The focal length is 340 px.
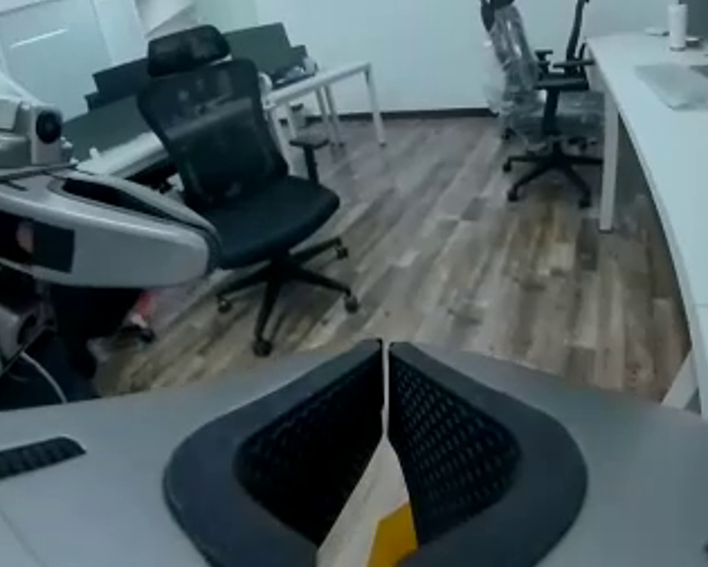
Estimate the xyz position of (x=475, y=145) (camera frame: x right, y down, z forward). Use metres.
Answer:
(0.944, -1.033, 2.364)

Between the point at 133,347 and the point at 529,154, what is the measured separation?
8.153 ft

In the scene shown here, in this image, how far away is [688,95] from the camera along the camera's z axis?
443mm

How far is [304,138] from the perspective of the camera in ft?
4.02

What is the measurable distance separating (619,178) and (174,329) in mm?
2451

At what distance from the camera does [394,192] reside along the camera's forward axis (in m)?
2.08

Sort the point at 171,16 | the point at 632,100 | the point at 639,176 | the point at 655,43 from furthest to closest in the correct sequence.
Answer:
1. the point at 171,16
2. the point at 639,176
3. the point at 655,43
4. the point at 632,100

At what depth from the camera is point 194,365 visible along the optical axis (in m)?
1.36

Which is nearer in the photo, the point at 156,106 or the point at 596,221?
the point at 156,106

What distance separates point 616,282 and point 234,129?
1.65 metres

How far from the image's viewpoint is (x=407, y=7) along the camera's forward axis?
2.36 meters

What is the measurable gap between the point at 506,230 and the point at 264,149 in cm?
118.5

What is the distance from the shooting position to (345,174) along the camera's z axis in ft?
8.22

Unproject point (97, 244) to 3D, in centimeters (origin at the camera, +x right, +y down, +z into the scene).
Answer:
(-10.3, -1.0, 12.3)

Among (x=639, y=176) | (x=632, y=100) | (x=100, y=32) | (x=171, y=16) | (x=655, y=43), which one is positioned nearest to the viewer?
(x=632, y=100)

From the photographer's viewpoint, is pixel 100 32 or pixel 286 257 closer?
pixel 286 257

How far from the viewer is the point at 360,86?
10.757 feet

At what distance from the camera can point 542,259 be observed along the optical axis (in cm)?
131.3

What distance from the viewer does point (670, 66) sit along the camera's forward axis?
2.011 ft

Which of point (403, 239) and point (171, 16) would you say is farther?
point (171, 16)

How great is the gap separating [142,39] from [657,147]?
4.84 m

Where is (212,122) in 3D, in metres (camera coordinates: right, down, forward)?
(-0.599, -0.625, 1.241)

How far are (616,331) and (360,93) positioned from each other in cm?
337.6
